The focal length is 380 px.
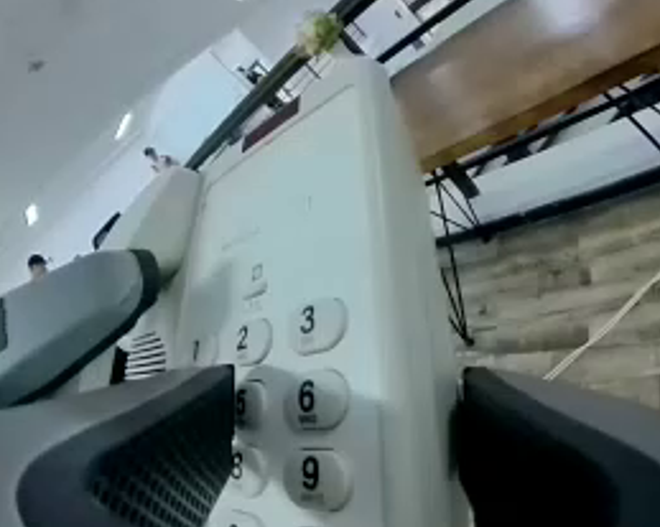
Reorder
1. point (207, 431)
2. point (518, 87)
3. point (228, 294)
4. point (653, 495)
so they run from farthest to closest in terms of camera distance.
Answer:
1. point (518, 87)
2. point (228, 294)
3. point (207, 431)
4. point (653, 495)

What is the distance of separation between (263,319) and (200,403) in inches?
1.21

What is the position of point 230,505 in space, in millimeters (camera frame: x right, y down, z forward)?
(-28, 69, 102)

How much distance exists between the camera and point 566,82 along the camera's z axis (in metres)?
0.499

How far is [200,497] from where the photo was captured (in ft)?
0.279

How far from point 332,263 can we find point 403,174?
0.031 meters

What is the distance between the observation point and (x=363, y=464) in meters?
0.079

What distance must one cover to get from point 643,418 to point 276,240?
0.095 metres

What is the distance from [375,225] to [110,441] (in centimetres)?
7.1

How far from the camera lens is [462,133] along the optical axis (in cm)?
67.3

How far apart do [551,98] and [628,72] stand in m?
0.124

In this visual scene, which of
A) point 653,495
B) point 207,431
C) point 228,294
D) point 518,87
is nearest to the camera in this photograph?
point 653,495

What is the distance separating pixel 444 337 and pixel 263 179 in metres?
0.071

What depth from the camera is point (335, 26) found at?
1.078m

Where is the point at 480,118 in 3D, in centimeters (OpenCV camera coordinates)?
(28.4, -26.7, 65.4)

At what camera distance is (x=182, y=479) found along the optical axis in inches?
3.06

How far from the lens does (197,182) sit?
139mm

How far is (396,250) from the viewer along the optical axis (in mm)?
92

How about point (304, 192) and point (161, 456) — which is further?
point (304, 192)

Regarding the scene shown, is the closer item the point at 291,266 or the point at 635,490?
the point at 635,490

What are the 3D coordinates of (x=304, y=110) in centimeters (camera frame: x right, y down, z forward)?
(-0.8, -4.8, 11.4)

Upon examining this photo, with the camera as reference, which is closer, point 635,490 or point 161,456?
point 635,490

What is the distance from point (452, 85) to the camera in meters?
0.868
